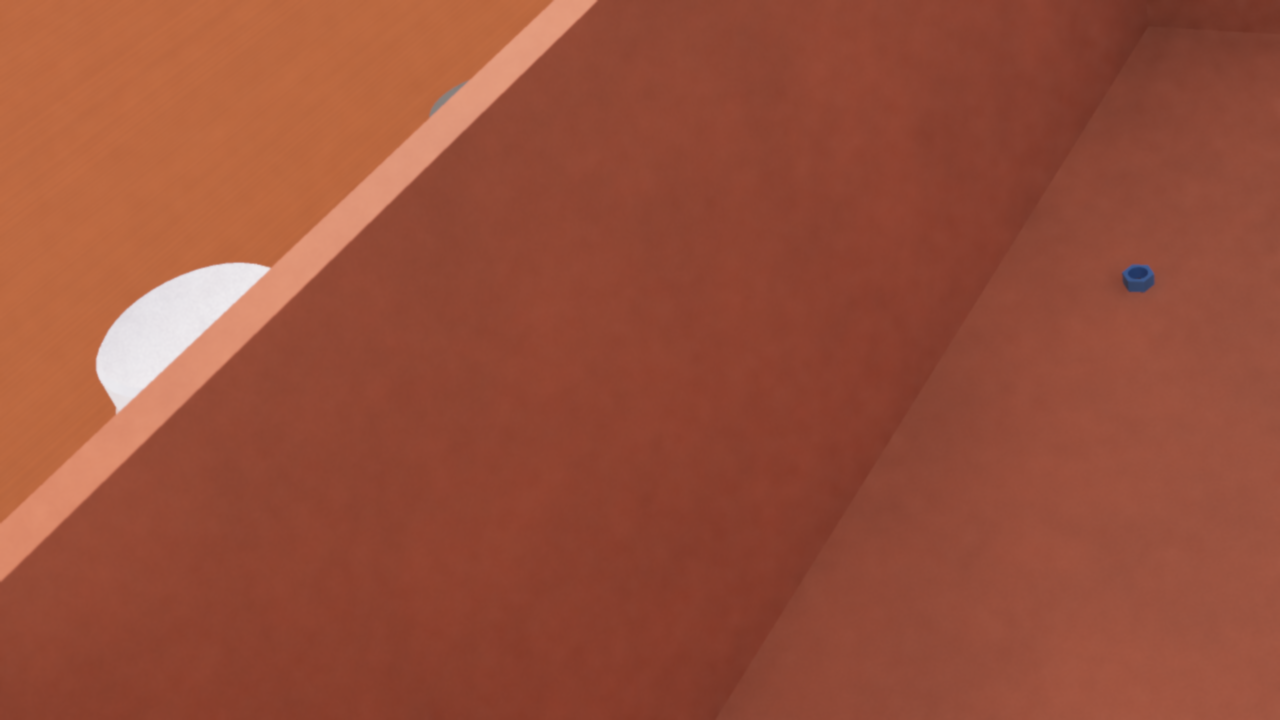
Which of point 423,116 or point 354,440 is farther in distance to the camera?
point 423,116

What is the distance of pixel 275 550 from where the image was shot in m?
0.310

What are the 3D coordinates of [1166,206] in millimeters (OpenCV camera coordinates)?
(199, -58, 608)

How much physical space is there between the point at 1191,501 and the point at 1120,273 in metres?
0.117

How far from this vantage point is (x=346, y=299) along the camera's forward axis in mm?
314

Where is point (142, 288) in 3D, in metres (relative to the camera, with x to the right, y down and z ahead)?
(-0.282, -0.040, 0.910)

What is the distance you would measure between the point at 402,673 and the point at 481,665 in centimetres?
2.8

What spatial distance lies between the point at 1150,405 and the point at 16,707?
38.2 cm

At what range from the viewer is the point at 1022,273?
598 millimetres

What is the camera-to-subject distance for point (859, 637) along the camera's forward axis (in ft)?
1.596

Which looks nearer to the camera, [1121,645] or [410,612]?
[410,612]

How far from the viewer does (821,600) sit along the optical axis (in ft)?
1.644

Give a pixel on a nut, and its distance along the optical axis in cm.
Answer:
(1138,273), 57.9 cm

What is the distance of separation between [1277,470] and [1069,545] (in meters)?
0.069

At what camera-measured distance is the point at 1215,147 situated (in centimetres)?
62.8

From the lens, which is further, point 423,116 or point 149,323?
point 423,116

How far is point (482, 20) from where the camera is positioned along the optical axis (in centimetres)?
108.7

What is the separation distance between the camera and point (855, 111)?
1.586 ft
